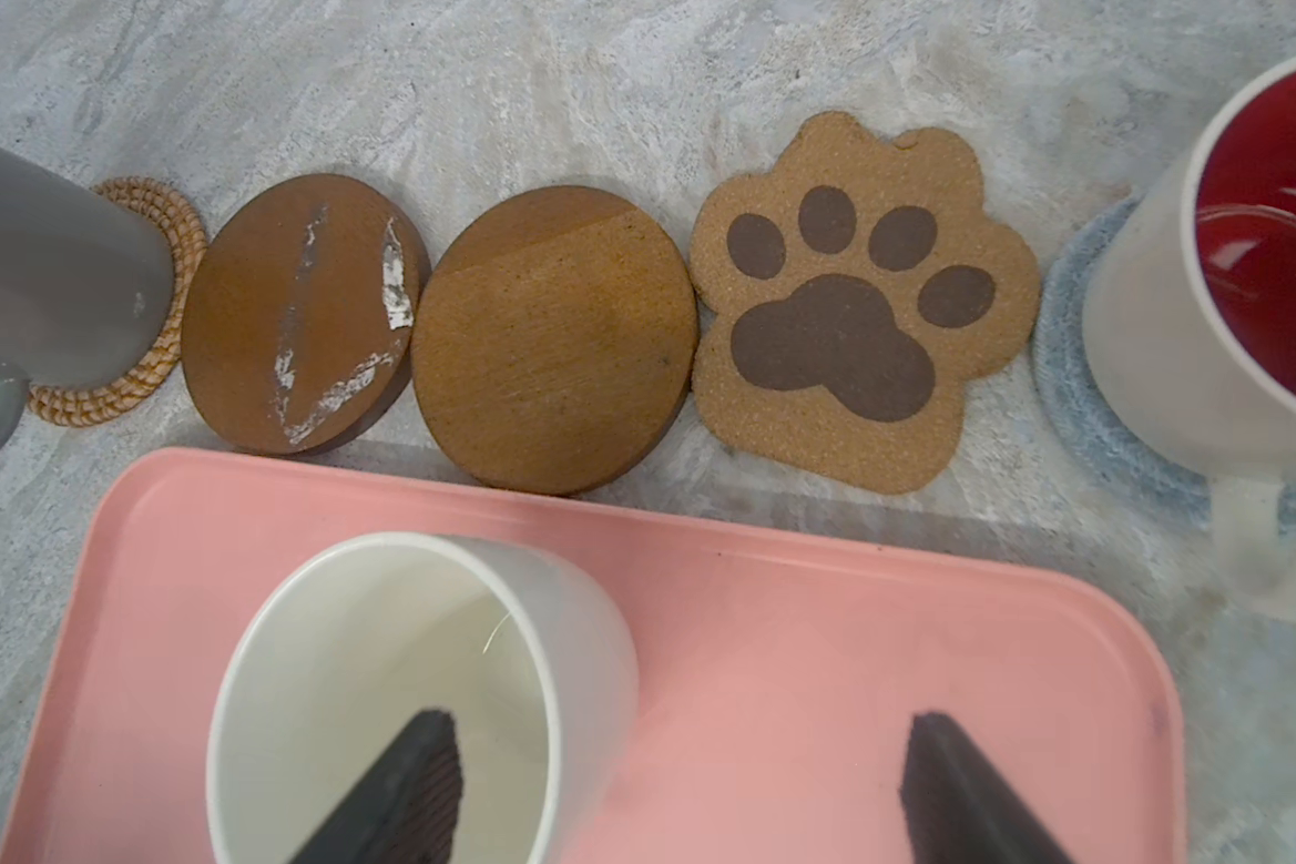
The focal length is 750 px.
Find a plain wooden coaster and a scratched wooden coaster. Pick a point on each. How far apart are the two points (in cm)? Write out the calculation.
Plain wooden coaster: at (562, 312), depth: about 27.2 cm
Scratched wooden coaster: at (310, 280), depth: about 30.0 cm
Offset in the image plane: about 10.6 cm
Depth offset = 30.0 - 27.2 = 2.8 cm
Distance = sqrt(offset in the image plane^2 + depth offset^2) = sqrt(10.6^2 + 2.8^2) = 11.0 cm
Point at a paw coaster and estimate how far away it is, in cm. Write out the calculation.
Location: (865, 284)
Opposite edges: (803, 467), (908, 133)
Span in pixels = sqrt((908 - 803)^2 + (467 - 133)^2) = 350 px
Real span: about 11.6 cm
Depth = focal length * real span / span in pixels = 750 * 11.6 / 350 = 24.9 cm
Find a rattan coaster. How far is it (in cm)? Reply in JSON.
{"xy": [149, 196], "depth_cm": 34.0}
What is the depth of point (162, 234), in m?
0.332
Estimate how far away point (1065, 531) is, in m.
0.229
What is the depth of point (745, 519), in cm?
25.2
